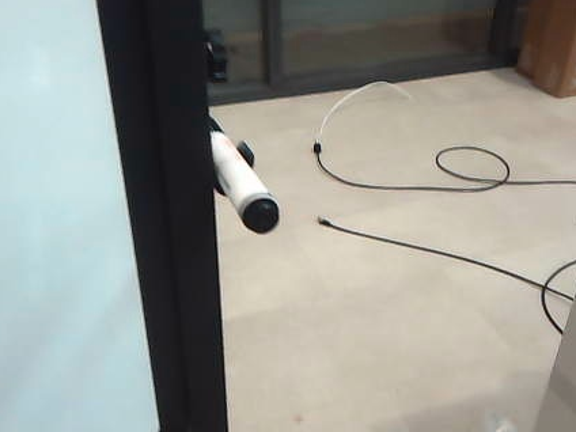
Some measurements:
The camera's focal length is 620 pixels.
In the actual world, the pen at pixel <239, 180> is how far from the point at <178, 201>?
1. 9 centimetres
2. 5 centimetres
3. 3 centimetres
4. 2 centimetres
3
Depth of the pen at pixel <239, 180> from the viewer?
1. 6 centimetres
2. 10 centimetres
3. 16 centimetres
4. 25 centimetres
4
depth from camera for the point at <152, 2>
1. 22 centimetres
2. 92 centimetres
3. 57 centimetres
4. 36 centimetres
1
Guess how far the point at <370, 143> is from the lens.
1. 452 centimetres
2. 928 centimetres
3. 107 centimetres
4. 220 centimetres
4
